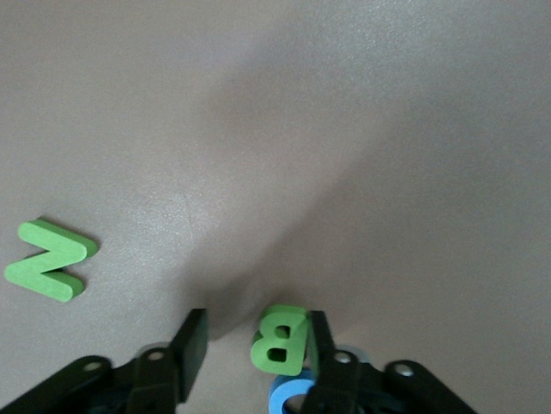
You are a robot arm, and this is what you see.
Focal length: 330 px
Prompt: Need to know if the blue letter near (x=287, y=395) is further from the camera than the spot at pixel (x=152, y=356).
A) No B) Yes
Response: B

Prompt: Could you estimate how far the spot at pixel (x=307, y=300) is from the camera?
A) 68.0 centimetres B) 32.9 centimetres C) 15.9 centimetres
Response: C

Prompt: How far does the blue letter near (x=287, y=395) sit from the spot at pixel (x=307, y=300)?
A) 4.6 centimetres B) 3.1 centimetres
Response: A

